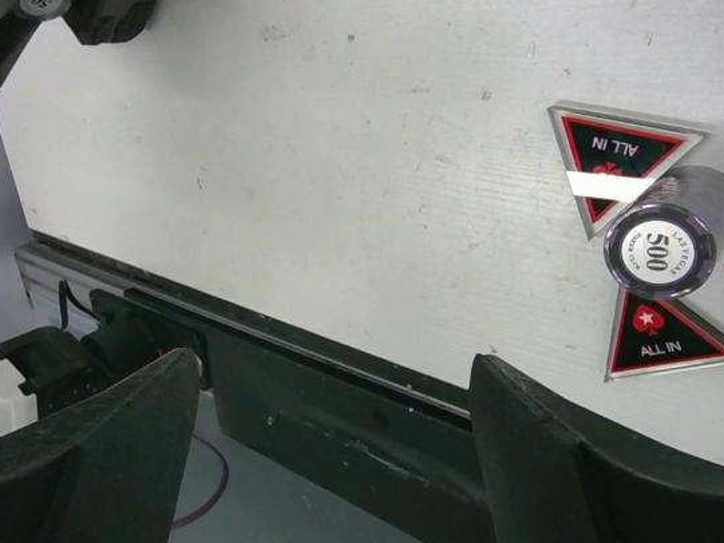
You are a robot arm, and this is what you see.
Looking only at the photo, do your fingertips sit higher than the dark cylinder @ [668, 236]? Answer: nope
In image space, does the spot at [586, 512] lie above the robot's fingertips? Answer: nope
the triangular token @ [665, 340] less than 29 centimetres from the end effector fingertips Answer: yep
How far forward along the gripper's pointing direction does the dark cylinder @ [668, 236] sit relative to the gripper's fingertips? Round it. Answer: 7 centimetres
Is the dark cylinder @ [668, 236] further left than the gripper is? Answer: nope
